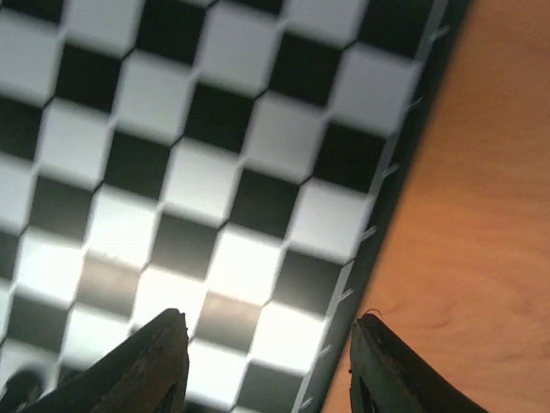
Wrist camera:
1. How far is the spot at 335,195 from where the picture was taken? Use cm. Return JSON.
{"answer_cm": 17.6}
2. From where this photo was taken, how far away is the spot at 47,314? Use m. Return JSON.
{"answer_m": 0.187}
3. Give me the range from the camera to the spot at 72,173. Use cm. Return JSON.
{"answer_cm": 17.4}
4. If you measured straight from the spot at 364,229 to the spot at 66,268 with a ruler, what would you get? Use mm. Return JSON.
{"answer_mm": 149}
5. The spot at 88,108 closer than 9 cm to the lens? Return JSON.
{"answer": false}
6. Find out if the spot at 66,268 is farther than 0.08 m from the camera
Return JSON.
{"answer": true}
